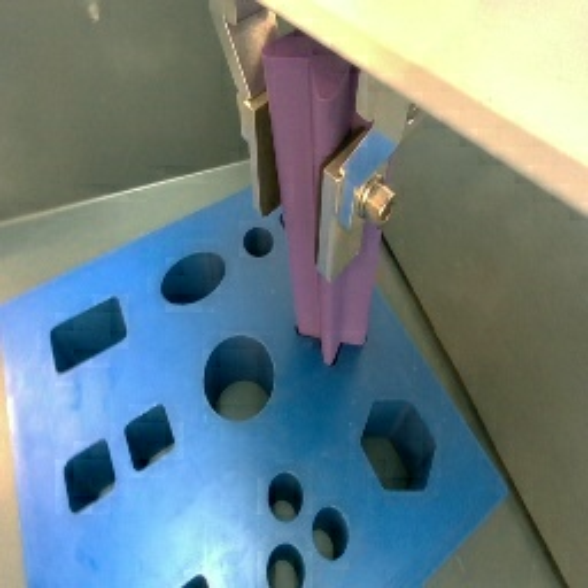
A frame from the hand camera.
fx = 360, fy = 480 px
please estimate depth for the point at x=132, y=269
24.9 cm

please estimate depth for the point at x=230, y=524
18.2 cm

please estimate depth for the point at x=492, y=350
25.9 cm

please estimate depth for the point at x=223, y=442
20.0 cm

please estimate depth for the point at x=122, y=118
32.3 cm

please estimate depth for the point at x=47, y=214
33.4 cm

